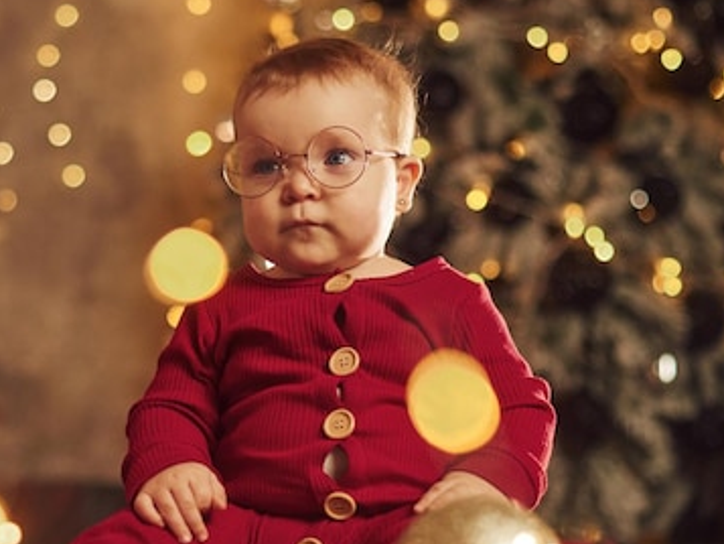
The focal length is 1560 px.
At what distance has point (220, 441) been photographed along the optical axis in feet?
4.52

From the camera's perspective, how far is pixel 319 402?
1.32 metres

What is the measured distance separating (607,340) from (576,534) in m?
0.37

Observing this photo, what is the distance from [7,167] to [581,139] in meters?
1.24

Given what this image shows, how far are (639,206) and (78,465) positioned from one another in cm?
131

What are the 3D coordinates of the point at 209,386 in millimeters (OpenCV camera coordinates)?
(-139, 105, 1419)

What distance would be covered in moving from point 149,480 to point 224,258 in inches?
71.6

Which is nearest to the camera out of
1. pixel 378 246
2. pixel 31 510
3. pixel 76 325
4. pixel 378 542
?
pixel 378 542

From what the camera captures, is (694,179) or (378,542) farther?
(694,179)

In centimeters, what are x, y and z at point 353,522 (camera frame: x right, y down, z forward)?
(-1, 20, 125)

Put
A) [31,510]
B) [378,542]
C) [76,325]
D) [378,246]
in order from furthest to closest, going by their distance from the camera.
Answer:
[76,325] → [31,510] → [378,246] → [378,542]

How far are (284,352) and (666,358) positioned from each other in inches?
68.1

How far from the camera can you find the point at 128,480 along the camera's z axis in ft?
4.34

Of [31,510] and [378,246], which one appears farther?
[31,510]

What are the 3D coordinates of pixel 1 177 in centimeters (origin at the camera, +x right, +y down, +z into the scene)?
(-78, -20, 337)

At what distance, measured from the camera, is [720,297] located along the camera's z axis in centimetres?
302

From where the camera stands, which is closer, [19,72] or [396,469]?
[396,469]

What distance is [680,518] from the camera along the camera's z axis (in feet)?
10.1

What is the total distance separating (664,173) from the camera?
3.04 meters

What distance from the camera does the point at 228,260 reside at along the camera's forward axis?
3052 millimetres

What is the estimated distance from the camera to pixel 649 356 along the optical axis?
9.64 feet

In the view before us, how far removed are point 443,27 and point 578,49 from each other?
0.27 meters

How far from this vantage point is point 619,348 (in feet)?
9.51
